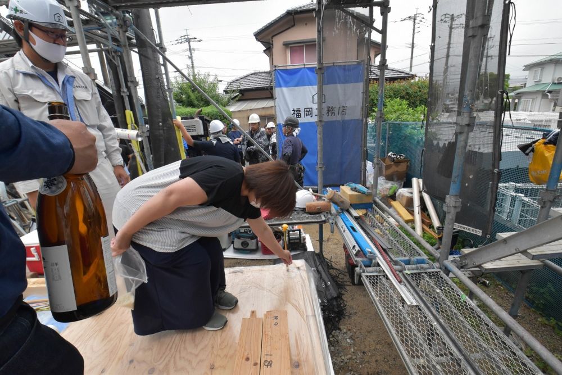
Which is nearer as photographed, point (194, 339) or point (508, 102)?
point (194, 339)

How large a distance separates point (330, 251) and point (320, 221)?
1409 millimetres

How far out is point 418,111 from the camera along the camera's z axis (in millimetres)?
9203

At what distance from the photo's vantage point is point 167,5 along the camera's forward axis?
114 inches

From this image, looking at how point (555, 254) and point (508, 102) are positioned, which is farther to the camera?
point (508, 102)

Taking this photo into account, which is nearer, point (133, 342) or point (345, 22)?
point (133, 342)

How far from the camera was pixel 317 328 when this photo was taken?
153 cm

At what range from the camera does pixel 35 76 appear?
1694 millimetres

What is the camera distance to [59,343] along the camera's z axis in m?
0.68

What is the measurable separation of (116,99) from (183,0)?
300 cm

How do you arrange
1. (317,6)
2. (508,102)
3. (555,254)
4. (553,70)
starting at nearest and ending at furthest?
(555,254)
(508,102)
(317,6)
(553,70)

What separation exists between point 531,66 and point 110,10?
37.6 metres

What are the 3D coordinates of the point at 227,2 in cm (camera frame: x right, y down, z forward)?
(-58, -203, 285)

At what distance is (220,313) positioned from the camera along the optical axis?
1.65m

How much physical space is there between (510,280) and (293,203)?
3463mm

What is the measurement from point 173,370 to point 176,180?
0.95 meters

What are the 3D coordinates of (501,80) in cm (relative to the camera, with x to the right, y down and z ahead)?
(195, -95, 230)

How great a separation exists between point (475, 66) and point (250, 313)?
2.40 meters

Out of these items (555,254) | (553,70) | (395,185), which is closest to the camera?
(555,254)

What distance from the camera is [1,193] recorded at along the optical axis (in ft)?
12.8

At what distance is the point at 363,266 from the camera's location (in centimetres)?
224

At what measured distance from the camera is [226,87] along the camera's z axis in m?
17.0

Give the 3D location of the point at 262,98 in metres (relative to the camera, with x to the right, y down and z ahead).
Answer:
(-1.18, -5.58, 16.30)
